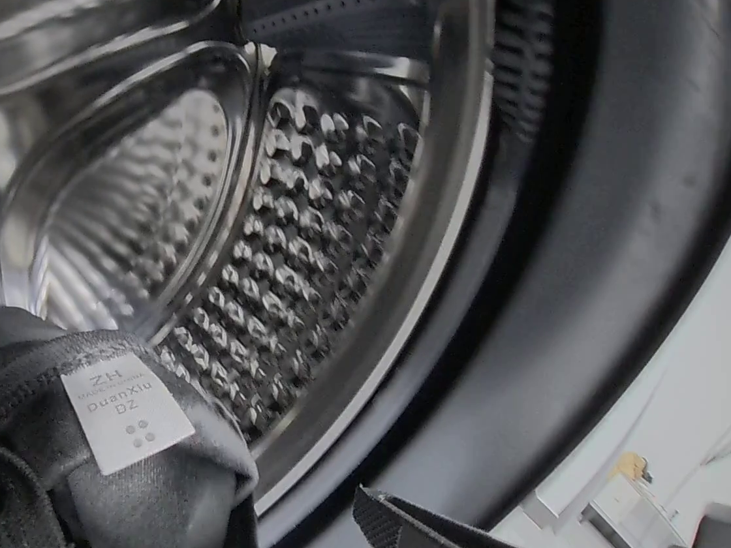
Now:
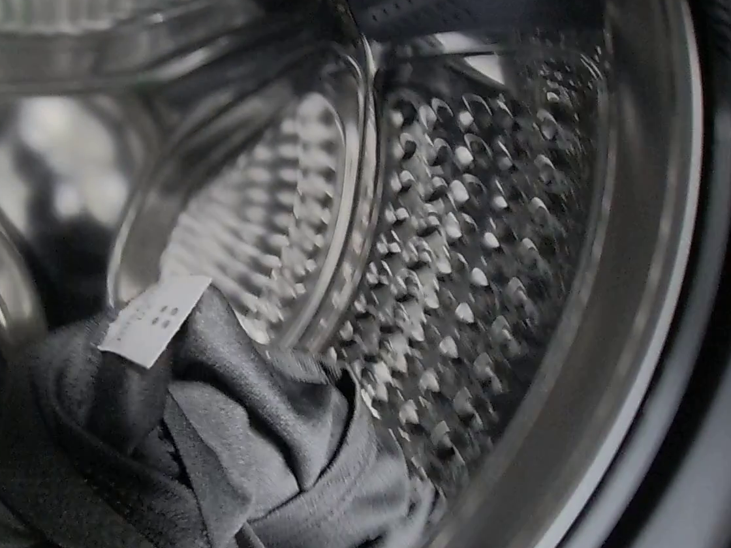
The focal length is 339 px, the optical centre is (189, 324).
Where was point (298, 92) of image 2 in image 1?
[186, 87]
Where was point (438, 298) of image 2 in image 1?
[289, 278]
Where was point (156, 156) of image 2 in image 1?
[43, 141]
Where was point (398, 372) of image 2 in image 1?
[254, 335]
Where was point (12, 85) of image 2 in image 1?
out of view
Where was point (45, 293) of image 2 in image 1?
out of view
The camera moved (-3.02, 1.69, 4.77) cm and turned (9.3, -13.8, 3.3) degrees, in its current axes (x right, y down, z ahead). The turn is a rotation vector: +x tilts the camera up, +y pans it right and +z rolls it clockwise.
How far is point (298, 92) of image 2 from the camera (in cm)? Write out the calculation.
Same point in image 1: (186, 87)
Lens distortion: too large to triangulate
Depth ≈ 20.5 cm
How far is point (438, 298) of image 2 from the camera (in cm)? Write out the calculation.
Same point in image 1: (289, 278)
Lens distortion: too large to triangulate
Depth ≈ 21.7 cm
